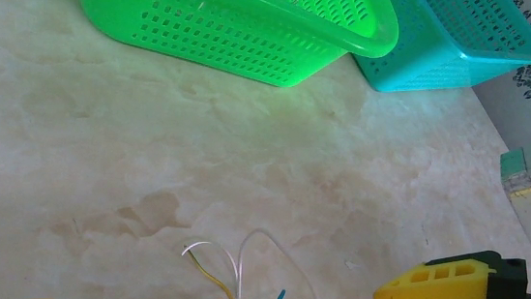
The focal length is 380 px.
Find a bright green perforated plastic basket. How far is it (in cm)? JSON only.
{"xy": [217, 15], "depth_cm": 24.2}
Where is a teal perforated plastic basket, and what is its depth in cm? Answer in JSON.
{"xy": [465, 35], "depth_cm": 61.6}
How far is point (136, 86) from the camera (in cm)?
26.8
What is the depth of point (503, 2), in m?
0.575
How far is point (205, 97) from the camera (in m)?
0.298
